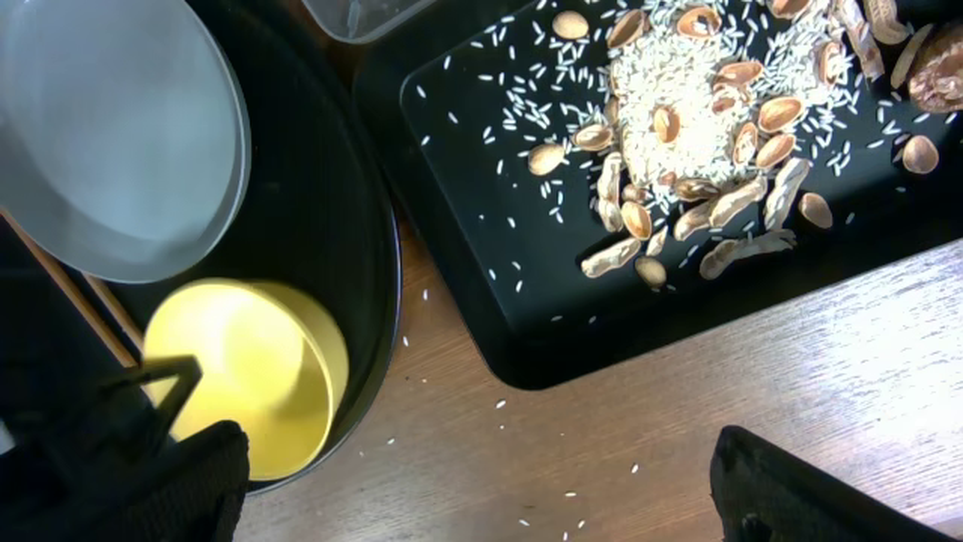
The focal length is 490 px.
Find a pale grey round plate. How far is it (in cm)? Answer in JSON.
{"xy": [125, 136], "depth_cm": 29.9}
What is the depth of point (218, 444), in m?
0.086
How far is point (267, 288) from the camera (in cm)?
29.0
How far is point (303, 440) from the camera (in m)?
0.297
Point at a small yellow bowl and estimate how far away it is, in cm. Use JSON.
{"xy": [262, 337], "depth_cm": 31.9}
